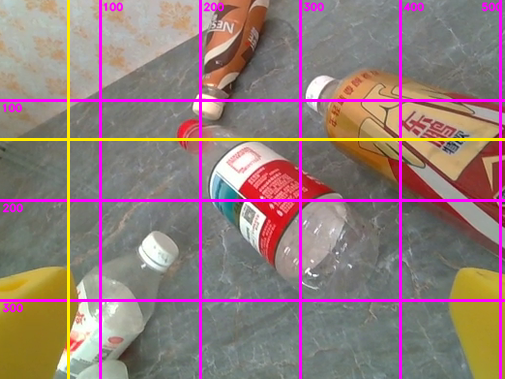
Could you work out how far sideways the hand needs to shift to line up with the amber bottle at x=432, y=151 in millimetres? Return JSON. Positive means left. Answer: {"left_mm": -92}
